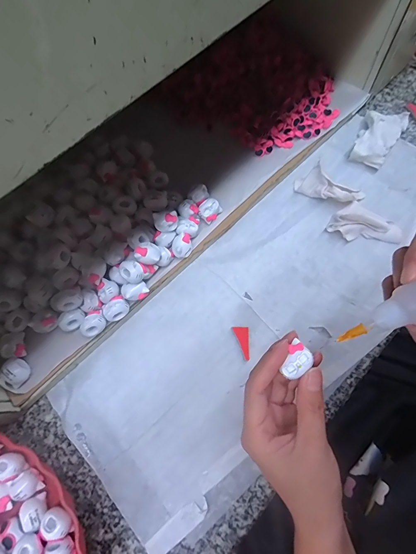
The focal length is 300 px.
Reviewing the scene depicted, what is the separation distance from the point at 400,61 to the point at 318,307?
1.406 ft

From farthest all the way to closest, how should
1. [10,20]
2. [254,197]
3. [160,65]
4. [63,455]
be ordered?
[254,197] → [63,455] → [160,65] → [10,20]

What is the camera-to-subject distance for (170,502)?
0.269 meters

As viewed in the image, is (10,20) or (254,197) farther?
(254,197)

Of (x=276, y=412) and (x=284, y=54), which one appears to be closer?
(x=276, y=412)

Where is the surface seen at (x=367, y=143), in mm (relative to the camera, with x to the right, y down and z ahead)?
(198, -165, 375)

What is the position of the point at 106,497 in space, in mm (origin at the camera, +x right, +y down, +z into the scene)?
(-93, 202, 277)

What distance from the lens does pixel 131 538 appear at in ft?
0.872

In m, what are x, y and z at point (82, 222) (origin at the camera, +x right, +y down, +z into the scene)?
(-0.135, -0.059, 0.325)

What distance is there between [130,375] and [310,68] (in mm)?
438

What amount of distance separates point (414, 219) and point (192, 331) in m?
0.288

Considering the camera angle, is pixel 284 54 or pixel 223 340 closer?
pixel 223 340

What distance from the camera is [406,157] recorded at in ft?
1.279

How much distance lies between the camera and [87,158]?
0.378 metres

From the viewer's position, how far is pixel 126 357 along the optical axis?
0.316 m

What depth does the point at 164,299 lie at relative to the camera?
0.337 metres

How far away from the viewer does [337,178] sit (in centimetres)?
38.0

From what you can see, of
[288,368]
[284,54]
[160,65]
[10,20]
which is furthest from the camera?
[284,54]

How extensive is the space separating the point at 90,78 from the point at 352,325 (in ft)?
0.994

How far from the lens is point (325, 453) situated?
0.647 feet

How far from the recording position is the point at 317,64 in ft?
1.303

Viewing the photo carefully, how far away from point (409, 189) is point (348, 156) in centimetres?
8.5

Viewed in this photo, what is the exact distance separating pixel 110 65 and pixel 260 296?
248 mm
